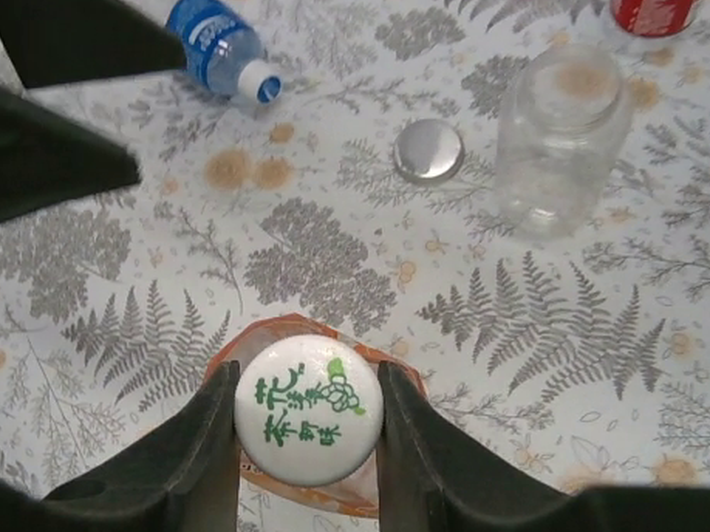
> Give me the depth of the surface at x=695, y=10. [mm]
around 440mm
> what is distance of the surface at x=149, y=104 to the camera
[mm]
around 554mm
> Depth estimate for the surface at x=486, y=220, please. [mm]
around 450mm
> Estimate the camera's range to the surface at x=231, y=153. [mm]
around 515mm
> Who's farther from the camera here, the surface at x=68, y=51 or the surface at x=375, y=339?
the surface at x=375, y=339
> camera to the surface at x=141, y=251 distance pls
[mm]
around 493mm
